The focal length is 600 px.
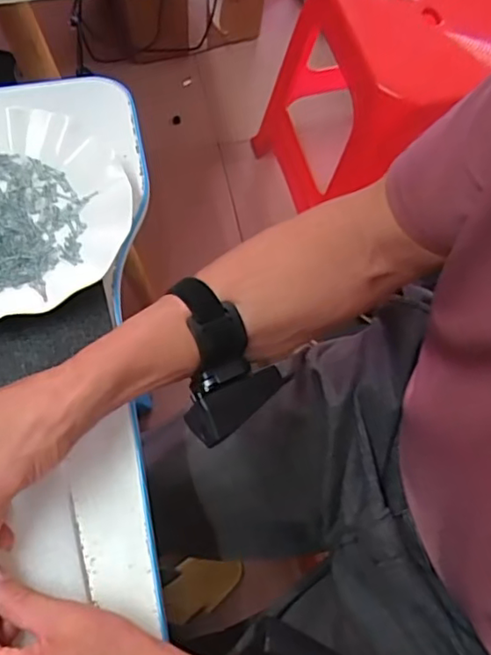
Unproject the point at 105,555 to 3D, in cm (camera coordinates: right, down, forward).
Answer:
(-9.4, 15.1, 40.4)

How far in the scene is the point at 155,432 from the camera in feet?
1.874

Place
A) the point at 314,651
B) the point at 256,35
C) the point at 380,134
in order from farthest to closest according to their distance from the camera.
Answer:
the point at 256,35 → the point at 380,134 → the point at 314,651

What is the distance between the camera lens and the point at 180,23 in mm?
1260

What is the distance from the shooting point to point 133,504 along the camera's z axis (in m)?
0.419

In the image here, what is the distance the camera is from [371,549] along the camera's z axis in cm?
49.2

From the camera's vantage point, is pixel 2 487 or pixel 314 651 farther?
pixel 314 651

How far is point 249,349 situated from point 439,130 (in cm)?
18.7

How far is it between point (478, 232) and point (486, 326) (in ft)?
0.196

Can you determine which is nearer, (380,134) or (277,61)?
(380,134)

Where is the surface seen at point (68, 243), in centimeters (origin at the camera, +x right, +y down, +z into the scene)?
(-14.0, -6.7, 45.9)

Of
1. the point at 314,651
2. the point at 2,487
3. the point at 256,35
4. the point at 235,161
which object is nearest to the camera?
the point at 2,487

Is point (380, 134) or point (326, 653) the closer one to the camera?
point (326, 653)

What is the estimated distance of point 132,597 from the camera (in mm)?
397

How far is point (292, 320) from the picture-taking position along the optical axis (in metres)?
0.415

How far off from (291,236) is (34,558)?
0.905 ft

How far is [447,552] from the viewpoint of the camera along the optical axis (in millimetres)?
460

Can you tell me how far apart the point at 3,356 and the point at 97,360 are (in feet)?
0.332

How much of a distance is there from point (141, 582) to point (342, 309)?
0.751ft

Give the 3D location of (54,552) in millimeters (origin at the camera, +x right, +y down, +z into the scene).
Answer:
(-127, 147, 396)

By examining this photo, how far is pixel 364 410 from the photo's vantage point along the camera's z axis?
527 mm

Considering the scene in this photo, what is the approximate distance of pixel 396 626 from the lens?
0.495m

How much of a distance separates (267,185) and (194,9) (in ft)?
1.381
